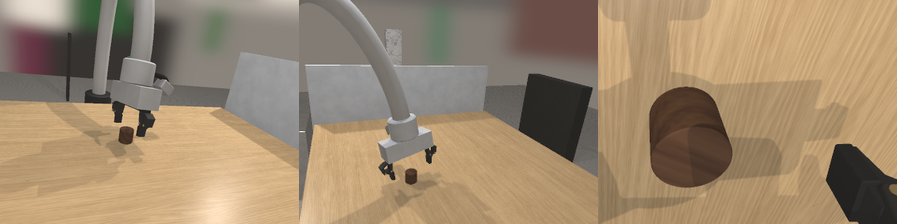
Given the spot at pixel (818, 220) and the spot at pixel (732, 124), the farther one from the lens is the spot at pixel (818, 220).
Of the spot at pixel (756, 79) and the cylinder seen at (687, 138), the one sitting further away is the spot at pixel (756, 79).
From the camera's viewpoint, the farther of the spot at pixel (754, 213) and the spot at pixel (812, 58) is the spot at pixel (754, 213).
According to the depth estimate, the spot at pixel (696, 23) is 11.3 centimetres from the camera.
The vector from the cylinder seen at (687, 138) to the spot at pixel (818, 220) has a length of 15.3 centimetres.
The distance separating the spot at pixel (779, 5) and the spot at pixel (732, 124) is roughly 5.8 centimetres.
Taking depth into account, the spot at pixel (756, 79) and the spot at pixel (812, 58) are 2.6 centimetres apart.
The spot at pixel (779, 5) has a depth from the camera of 11.9 centimetres.
